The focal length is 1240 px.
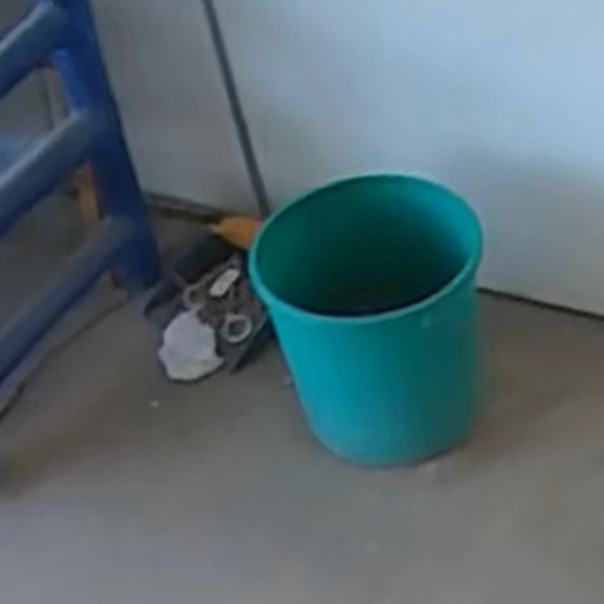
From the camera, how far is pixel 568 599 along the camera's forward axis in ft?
5.734

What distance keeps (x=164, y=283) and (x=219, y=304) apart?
0.105 metres

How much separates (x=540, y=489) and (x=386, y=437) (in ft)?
0.837

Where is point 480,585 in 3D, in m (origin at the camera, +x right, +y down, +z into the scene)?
(0.264, 0.420, 1.799)

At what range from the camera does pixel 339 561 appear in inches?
74.61

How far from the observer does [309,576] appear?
6.205 ft

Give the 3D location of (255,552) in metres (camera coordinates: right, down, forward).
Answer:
(-0.074, 0.400, 1.971)

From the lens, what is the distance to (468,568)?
71.79 inches

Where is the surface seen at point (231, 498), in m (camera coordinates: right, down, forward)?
(-0.116, 0.325, 2.053)

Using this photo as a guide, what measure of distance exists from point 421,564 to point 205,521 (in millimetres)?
386

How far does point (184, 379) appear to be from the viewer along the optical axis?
2.282 metres

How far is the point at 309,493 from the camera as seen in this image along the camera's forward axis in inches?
78.67

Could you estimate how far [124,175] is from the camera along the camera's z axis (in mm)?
2369

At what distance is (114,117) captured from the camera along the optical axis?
7.512 feet

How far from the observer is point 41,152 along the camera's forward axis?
2.134 metres

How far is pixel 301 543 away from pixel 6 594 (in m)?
0.516

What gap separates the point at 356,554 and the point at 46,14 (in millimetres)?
1070

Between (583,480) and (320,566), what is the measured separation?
43.3 cm
